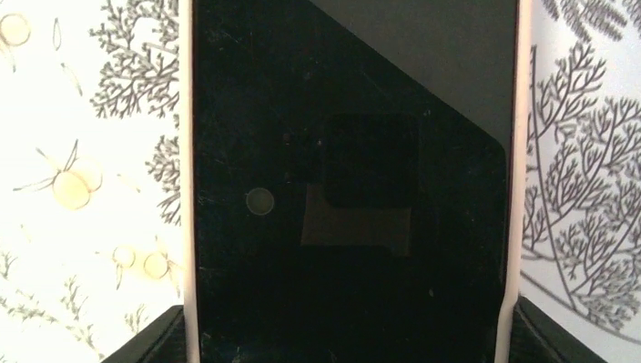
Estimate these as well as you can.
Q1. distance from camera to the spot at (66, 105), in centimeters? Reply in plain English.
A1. The spot at (66, 105) lies at roughly 10.6 cm from the camera.

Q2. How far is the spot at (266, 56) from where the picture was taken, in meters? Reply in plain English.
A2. From where the picture was taken, the spot at (266, 56) is about 0.086 m away.

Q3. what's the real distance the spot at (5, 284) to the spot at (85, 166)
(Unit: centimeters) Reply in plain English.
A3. The spot at (5, 284) and the spot at (85, 166) are 4.1 cm apart.

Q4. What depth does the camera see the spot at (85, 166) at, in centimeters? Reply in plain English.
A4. Seen from the camera, the spot at (85, 166) lies at a depth of 10.6 cm.

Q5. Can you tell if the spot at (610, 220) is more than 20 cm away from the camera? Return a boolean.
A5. False

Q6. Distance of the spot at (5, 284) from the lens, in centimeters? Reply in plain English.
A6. Relative to the camera, the spot at (5, 284) sits at a depth of 11.0 cm.

